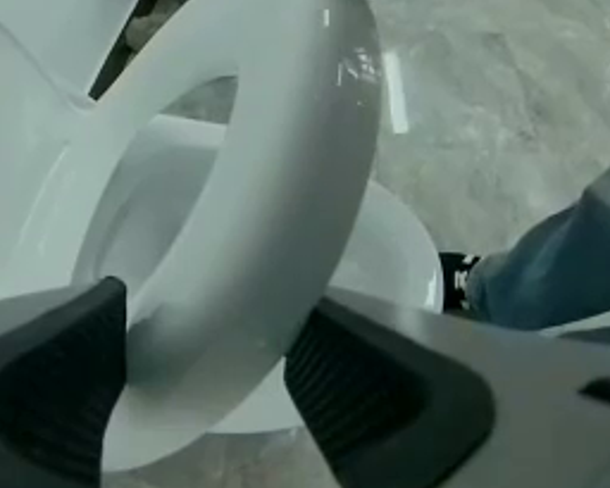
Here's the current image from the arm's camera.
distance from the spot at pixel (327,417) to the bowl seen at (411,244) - 321 millimeters.
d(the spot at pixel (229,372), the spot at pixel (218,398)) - 11 millimeters.
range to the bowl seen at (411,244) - 390 millimeters.
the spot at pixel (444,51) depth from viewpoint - 921 millimeters.
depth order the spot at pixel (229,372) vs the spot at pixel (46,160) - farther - The spot at pixel (46,160).
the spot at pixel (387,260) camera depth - 403 millimeters.
